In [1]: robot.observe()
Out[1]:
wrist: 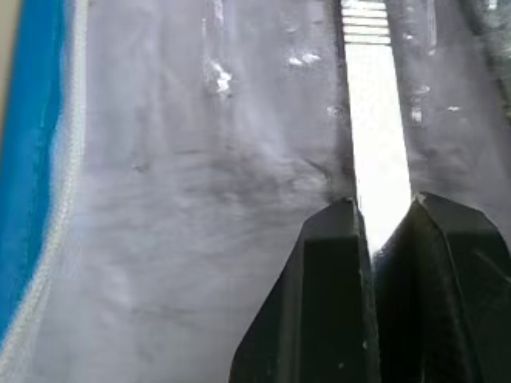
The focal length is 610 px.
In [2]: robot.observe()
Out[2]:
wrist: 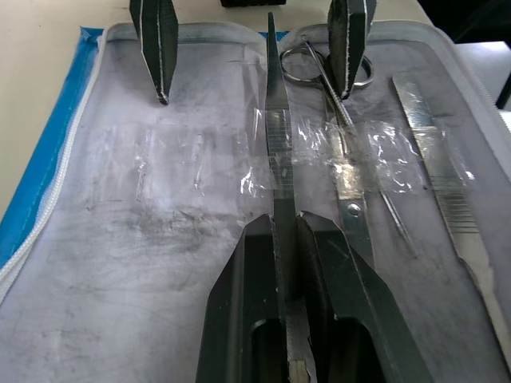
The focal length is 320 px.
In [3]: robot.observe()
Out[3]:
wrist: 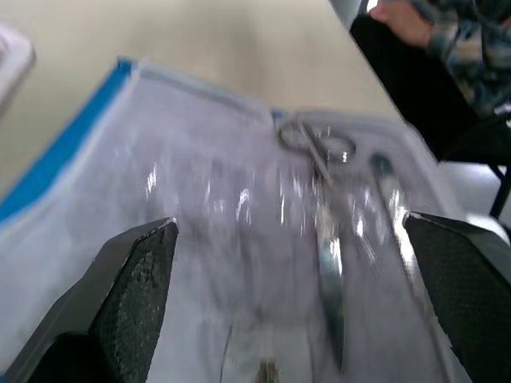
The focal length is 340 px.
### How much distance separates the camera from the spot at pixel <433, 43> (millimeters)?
667 millimetres.

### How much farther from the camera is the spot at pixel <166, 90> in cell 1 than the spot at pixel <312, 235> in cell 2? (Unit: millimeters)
41 millimetres.

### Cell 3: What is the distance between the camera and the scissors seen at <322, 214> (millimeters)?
150 millimetres.

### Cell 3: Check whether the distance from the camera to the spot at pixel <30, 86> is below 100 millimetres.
No.

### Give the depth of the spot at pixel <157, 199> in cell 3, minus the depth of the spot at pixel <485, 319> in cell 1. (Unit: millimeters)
77 millimetres.

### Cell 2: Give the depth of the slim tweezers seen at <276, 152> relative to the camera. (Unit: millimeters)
120 millimetres.

